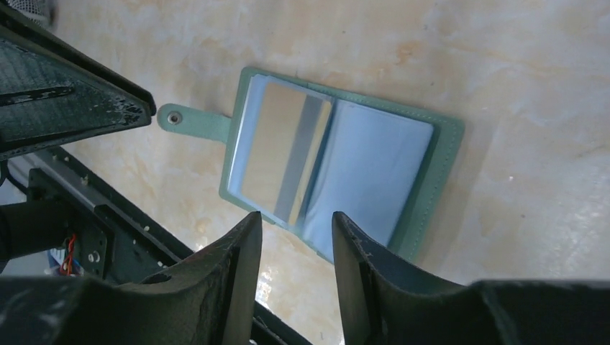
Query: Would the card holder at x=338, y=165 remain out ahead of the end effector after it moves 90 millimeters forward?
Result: No.
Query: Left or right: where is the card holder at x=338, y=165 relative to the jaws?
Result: Right, that's it.
